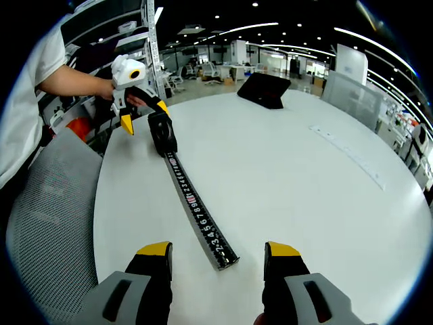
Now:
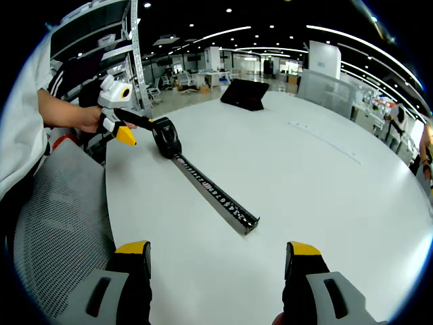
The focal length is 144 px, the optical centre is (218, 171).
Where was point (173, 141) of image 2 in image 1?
[167, 139]
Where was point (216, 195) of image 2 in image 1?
[198, 213]
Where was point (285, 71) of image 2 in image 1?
[312, 72]
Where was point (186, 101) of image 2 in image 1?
[209, 92]
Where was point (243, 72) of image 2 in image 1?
[269, 68]
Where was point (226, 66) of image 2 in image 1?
[252, 61]
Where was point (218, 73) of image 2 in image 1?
[244, 67]
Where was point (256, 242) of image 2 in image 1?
[231, 279]
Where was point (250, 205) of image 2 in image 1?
[238, 232]
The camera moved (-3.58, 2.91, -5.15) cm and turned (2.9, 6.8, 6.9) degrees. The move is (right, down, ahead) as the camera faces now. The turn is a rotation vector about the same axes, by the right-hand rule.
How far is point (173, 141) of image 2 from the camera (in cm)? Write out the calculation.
In image 1: (167, 139)
Lens distortion: small
With the camera's turn undone = (167, 139) rotated by (-2.9, -6.8, -6.9) degrees = (144, 153)
Shift in x = 144 − 173 = -29 px
Pixels from centre = 144 − 218 = -74 px
Depth = (focal length × move right − pixels from centre × move ahead) ÷ shift = (144 × (-3.58) − (-74) × (-5.15)) ÷ (-29) = (-515.52 − 381.1) ÷ (-29) = -896.62 ÷ (-29) = 30.9 cm
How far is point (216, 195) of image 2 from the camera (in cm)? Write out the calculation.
In image 1: (198, 213)
Lens distortion: small
With the camera's turn undone = (198, 213) rotated by (-2.9, -6.8, -6.9) degrees = (186, 225)
Shift in x = 186 − 216 = -30 px
Pixels from centre = 186 − 218 = -32 px
Depth = (focal length × move right − pixels from centre × move ahead) ÷ shift = (144 × (-3.58) − (-32) × (-5.15)) ÷ (-30) = (-515.52 − 164.8) ÷ (-30) = -680.32 ÷ (-30) = 22.7 cm
